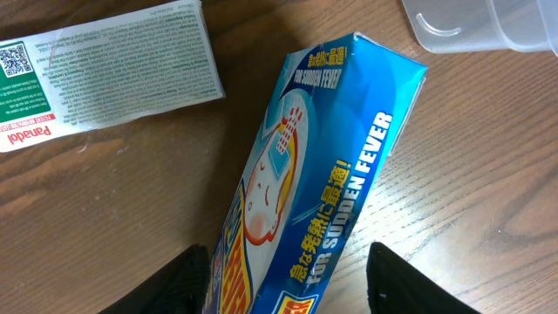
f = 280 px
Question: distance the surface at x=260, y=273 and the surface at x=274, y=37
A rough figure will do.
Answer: My estimate is 0.13 m.

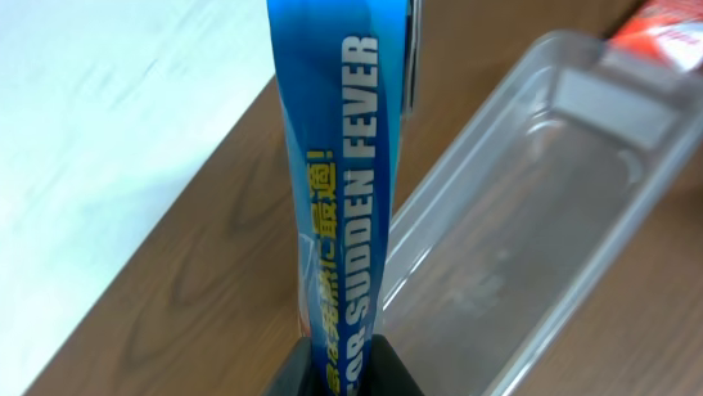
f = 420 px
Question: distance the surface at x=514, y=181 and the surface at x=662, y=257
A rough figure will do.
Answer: My estimate is 0.13 m.

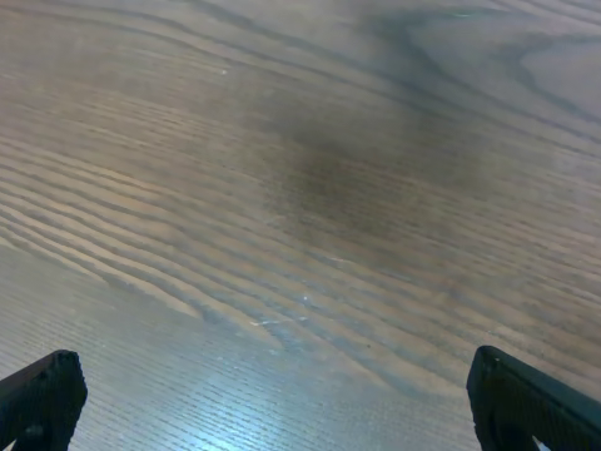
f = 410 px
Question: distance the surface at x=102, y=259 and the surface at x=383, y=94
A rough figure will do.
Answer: My estimate is 0.24 m.

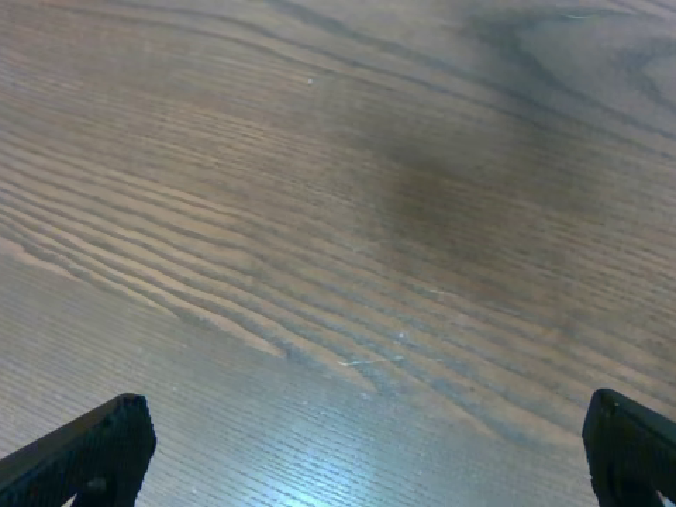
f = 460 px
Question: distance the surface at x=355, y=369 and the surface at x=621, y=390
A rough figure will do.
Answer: My estimate is 0.15 m.

